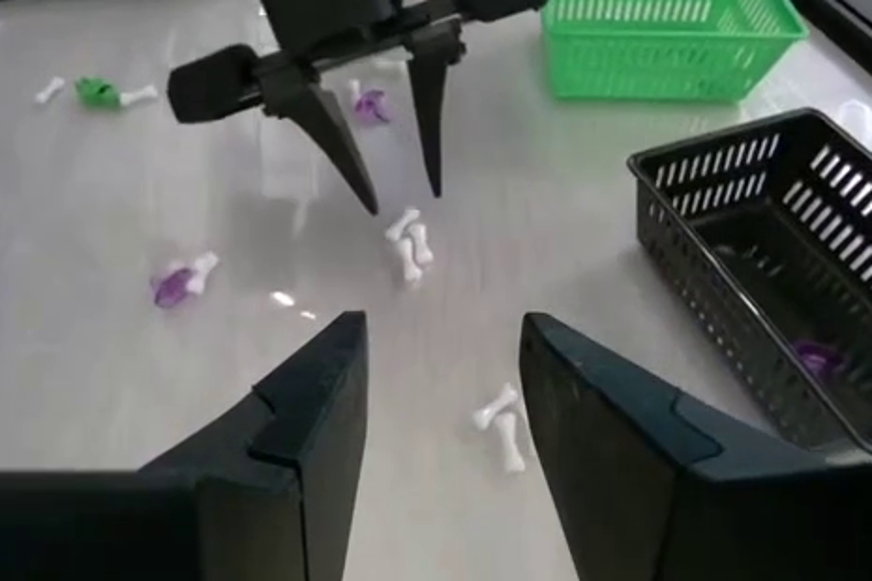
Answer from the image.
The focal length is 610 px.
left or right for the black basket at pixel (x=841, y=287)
right
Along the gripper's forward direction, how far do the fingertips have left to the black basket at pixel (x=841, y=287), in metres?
0.175 m
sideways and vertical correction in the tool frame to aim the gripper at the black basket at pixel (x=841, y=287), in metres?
0.205 m to the right, 0.069 m down
